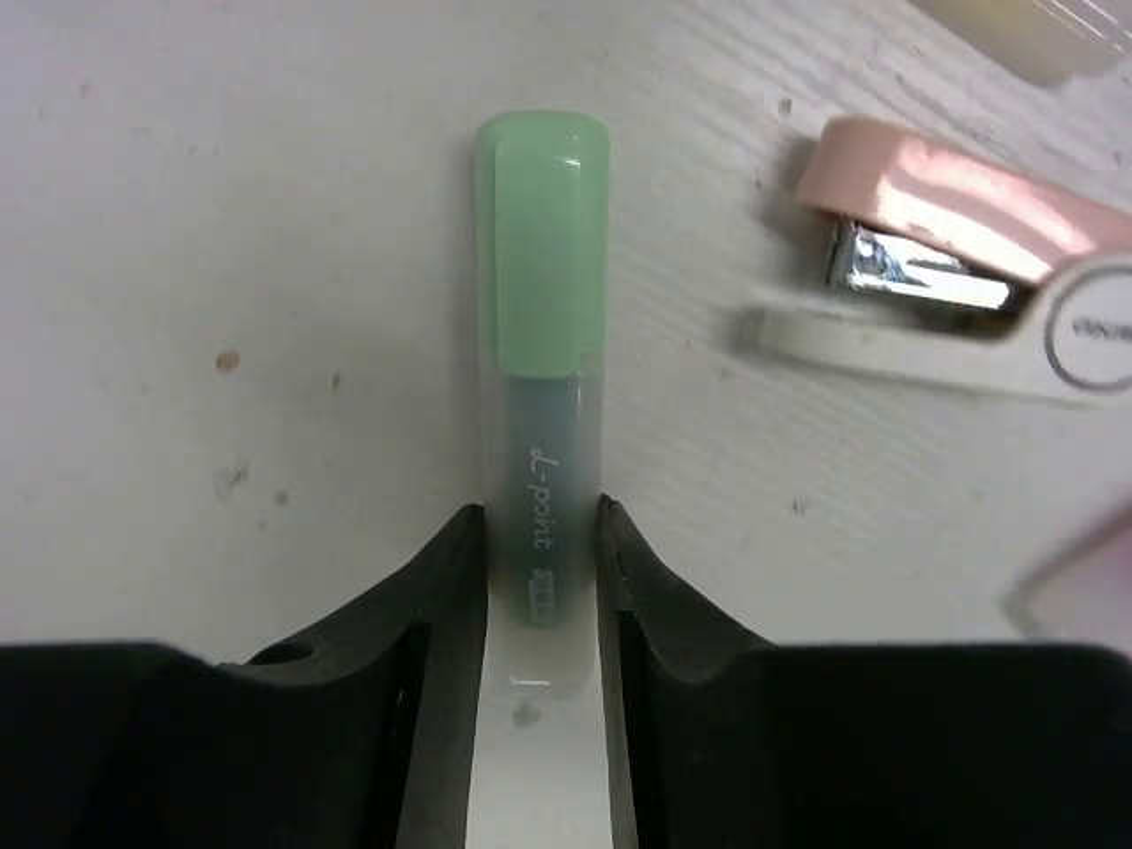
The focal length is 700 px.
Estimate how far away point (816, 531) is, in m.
0.156
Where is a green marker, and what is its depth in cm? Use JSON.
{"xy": [540, 407], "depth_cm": 12.9}
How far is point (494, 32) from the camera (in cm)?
13.1
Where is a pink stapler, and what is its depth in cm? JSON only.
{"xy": [956, 232], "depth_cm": 11.5}
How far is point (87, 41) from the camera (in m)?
0.134
